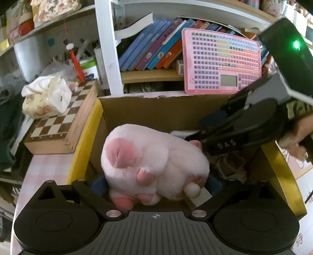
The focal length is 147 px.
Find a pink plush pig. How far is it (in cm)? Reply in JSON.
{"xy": [154, 159], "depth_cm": 10.4}
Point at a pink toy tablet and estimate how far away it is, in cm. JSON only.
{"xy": [221, 60], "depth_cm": 39.1}
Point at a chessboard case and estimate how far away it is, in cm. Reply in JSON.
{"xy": [58, 125], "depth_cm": 27.6}
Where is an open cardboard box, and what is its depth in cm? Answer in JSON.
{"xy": [156, 109], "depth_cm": 22.7}
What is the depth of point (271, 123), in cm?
8.8
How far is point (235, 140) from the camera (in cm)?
11.4
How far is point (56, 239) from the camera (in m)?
0.036
